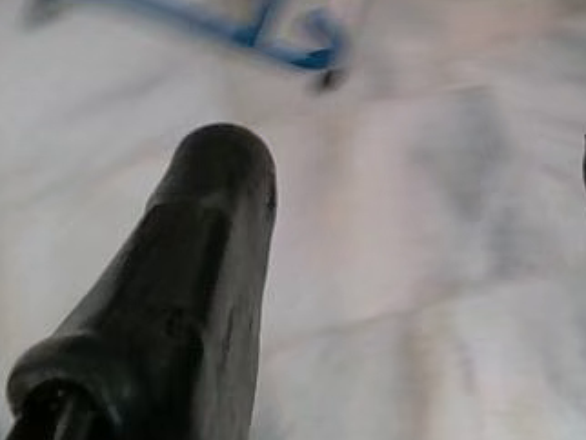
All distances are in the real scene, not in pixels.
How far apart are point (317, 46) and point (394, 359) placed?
1.376 ft

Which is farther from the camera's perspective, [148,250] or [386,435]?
[386,435]

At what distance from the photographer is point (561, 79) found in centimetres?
93.2

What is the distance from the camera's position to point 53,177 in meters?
0.889

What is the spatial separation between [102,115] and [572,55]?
0.624m

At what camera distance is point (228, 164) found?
89 mm

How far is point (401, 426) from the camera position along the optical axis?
757 mm

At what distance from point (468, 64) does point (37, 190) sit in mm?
560

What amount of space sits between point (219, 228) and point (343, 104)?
0.864 meters

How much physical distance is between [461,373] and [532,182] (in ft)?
0.826

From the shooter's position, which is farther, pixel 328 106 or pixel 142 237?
pixel 328 106

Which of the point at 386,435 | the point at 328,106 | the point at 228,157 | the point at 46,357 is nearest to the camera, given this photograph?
the point at 46,357

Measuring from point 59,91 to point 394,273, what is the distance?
1.566 feet

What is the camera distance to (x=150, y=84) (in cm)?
93.9

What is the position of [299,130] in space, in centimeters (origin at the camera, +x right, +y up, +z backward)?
(0.9, 11.3, -90.5)

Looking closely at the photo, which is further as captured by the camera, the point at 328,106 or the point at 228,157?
the point at 328,106

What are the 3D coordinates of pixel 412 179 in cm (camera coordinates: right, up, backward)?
(14.5, 5.0, -87.5)

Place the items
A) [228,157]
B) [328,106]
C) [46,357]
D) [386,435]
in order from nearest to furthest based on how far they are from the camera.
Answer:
[46,357] → [228,157] → [386,435] → [328,106]

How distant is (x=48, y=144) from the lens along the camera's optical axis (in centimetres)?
90.7

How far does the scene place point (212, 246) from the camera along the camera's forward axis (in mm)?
70

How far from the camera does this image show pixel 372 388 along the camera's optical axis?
0.774 metres

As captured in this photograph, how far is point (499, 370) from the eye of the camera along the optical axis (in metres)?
0.778

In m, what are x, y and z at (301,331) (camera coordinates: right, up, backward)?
(0.011, -0.117, -0.802)
